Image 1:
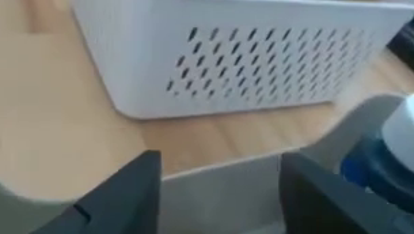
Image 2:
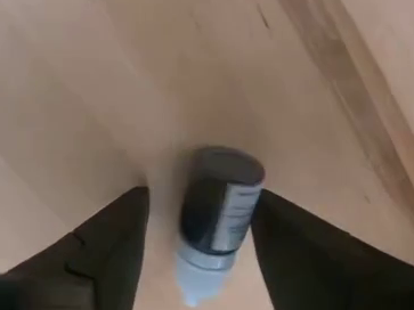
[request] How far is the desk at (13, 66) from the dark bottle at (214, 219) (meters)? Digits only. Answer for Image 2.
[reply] 0.063
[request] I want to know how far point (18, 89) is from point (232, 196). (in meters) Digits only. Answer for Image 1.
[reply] 0.130
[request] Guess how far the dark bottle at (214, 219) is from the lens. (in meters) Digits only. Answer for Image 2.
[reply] 0.096
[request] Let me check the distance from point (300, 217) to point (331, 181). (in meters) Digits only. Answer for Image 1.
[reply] 0.010
